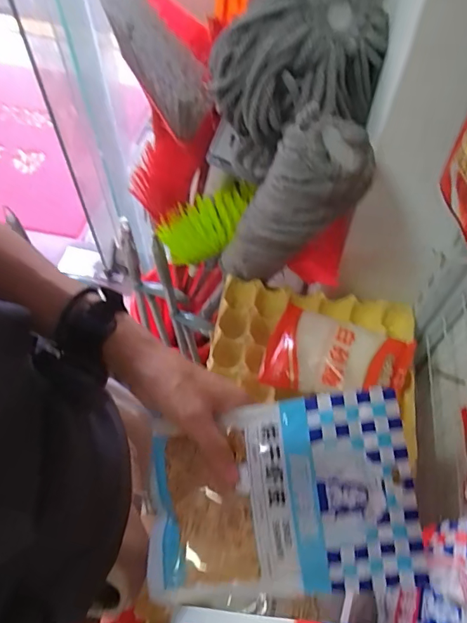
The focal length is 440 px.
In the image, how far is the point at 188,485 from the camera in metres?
0.349

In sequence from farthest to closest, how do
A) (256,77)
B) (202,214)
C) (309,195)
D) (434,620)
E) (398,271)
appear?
(202,214) > (398,271) > (256,77) > (309,195) > (434,620)

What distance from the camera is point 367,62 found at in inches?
22.40

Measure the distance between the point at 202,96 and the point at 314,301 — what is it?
31.8cm

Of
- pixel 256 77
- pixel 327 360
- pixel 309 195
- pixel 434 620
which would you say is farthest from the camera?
pixel 327 360

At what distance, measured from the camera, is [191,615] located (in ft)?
1.053

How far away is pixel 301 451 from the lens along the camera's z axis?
0.337 metres

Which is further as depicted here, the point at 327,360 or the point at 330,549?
the point at 327,360

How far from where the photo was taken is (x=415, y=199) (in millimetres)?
543

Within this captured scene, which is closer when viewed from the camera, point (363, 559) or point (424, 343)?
point (363, 559)

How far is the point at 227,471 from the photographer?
1.090ft

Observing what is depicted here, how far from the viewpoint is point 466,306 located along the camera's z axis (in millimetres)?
622

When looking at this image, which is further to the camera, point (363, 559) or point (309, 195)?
point (309, 195)

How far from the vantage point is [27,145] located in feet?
7.223

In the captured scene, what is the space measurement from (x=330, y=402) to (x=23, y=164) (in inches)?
87.49

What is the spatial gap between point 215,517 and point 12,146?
7.649 ft

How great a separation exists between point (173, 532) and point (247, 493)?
7.0cm

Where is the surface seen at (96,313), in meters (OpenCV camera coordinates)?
(-0.116, 0.004, 0.385)

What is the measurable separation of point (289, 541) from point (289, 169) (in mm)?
351

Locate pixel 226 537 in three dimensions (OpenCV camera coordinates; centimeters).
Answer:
(-0.5, 17.7, 32.8)

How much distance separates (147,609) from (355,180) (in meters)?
0.514

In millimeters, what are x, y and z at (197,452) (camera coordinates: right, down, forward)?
(-29, 118, 355)

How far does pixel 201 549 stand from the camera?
1.082 ft
